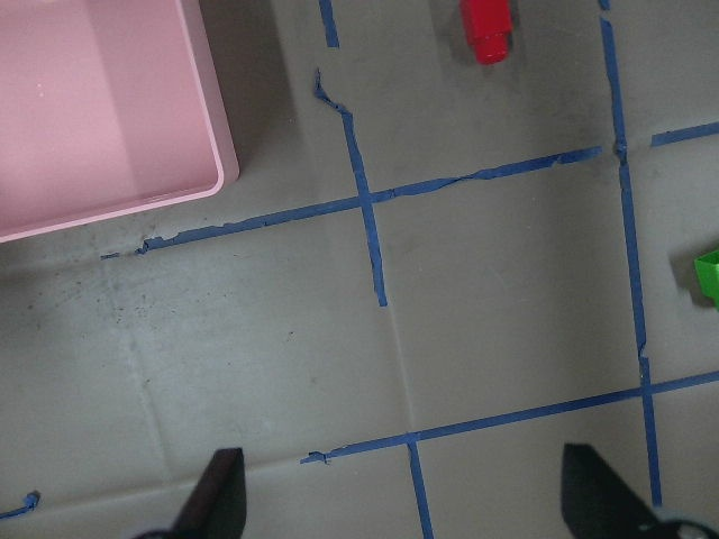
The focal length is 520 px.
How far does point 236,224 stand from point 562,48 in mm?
332

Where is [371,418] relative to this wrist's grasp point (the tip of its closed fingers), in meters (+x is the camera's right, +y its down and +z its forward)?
(-0.006, 0.091, 0.355)

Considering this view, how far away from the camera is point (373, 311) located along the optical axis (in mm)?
496

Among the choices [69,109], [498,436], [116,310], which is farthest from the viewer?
[498,436]

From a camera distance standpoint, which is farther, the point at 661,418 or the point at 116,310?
the point at 661,418

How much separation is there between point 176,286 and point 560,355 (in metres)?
0.374

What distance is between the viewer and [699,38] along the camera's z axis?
46.1cm

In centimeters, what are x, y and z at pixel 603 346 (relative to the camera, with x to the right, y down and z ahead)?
(23.2, 7.9, 50.8)

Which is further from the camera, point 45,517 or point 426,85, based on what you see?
point 45,517

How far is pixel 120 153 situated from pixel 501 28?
0.346 meters

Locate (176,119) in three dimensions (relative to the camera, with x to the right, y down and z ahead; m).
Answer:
(-0.168, -0.130, 0.460)

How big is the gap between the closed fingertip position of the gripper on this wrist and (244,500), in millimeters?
48

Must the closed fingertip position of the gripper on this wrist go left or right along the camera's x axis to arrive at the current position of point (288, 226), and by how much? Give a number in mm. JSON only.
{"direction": "left", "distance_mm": 83}

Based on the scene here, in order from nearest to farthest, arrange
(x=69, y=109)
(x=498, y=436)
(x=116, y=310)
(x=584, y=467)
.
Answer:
(x=584, y=467)
(x=69, y=109)
(x=116, y=310)
(x=498, y=436)

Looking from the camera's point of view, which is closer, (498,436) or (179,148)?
(179,148)

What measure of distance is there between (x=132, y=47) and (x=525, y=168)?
36.4 cm

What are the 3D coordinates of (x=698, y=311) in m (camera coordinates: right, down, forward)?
(0.323, 0.044, 0.504)

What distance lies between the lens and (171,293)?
48.8cm

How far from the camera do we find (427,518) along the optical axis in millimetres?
535

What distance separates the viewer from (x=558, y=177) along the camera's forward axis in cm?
47.9

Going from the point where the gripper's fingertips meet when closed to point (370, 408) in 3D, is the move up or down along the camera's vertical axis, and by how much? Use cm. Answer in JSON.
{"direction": "down", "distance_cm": 8.0}

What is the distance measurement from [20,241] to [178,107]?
194mm

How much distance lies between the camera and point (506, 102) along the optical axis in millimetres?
466

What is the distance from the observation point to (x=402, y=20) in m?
0.452

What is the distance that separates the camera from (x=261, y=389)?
0.506 m

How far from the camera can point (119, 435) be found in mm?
511

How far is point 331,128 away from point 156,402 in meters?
0.312
